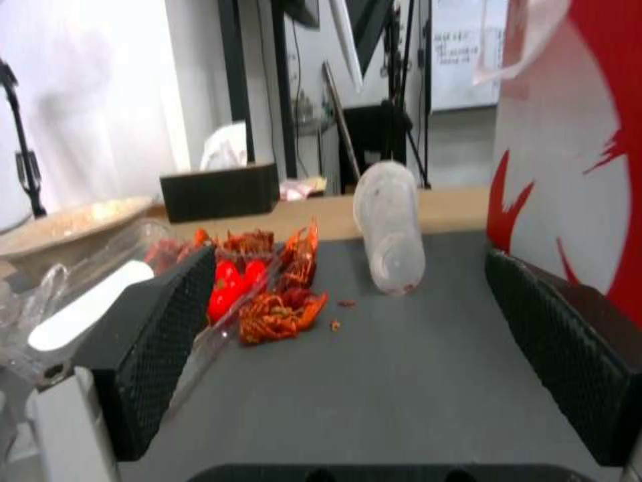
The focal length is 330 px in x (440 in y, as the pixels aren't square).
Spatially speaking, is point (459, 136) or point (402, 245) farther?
point (459, 136)

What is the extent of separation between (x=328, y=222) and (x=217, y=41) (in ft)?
1.929

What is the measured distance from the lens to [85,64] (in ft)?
2.515

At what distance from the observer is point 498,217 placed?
40.8 cm

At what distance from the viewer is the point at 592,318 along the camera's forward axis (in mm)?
78

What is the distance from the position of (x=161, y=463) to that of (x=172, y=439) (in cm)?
1.5

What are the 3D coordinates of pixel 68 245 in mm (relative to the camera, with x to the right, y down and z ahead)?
(-324, 2, 414)

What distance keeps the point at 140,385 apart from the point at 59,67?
988 millimetres

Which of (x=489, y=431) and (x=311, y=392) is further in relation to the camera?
(x=311, y=392)

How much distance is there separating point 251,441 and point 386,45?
1.963m

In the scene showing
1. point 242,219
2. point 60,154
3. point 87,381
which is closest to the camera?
point 87,381

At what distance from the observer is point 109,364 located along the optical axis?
0.067m

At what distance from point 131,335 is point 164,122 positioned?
767mm

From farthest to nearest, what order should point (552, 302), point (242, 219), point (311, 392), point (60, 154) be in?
1. point (60, 154)
2. point (242, 219)
3. point (311, 392)
4. point (552, 302)

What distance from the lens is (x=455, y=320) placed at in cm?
30.8

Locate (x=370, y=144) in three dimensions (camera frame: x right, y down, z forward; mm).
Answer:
(394, -593, 2629)

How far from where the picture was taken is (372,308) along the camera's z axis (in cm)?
34.0

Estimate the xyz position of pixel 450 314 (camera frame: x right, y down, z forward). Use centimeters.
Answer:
(12.4, 5.2, 31.5)

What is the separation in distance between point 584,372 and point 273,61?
4.321ft

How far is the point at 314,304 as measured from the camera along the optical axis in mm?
321

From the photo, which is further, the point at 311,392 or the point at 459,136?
the point at 459,136

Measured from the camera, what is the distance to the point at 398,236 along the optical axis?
0.339m

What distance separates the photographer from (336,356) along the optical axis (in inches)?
11.12
